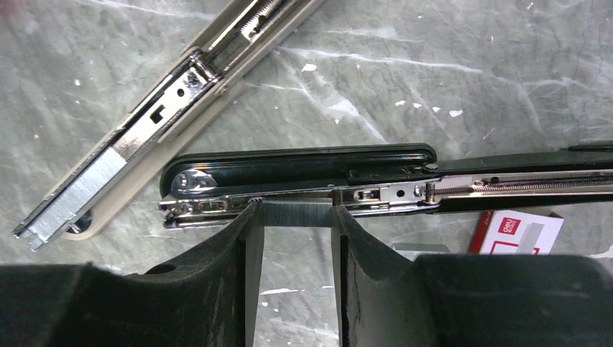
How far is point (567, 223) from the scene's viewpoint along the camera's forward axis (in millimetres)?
185

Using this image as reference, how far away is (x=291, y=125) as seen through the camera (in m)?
0.176

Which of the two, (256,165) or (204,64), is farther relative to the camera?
(256,165)

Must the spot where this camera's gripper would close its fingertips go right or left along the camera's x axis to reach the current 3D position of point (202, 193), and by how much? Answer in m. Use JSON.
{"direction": "left", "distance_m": 0.052}

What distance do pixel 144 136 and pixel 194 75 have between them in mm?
40

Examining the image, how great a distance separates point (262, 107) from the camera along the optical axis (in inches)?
6.83

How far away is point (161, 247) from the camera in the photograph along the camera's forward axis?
0.203 metres

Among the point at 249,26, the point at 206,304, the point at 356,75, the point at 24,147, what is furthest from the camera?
the point at 24,147

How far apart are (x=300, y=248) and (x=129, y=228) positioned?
0.363ft

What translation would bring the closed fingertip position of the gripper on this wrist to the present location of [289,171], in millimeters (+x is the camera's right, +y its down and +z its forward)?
(-7, -19, 26)

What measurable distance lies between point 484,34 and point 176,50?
0.160 m

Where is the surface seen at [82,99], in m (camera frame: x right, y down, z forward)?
(-0.131, -0.041, 0.177)

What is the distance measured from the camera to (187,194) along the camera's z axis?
0.164 meters

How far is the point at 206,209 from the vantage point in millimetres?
155

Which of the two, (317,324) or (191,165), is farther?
(317,324)

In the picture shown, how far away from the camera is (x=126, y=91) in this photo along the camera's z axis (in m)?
0.175

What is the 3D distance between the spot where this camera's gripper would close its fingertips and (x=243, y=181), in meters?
0.046

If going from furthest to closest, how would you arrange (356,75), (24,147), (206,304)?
(24,147) > (356,75) > (206,304)

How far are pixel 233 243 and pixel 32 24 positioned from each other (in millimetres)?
177

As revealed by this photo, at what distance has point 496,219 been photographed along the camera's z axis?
0.174 metres

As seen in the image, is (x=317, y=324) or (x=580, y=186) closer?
(x=580, y=186)

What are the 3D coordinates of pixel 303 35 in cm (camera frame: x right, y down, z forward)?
(-0.5, -7.1, 16.2)

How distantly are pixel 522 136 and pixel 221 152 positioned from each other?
0.169 m

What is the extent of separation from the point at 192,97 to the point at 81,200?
0.083 meters

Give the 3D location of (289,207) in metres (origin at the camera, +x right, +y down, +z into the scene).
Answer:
(-0.011, 0.017, 0.150)

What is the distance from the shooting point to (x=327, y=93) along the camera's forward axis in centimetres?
17.0

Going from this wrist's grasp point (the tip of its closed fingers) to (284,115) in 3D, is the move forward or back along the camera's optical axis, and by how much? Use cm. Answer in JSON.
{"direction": "forward", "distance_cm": 2.5}
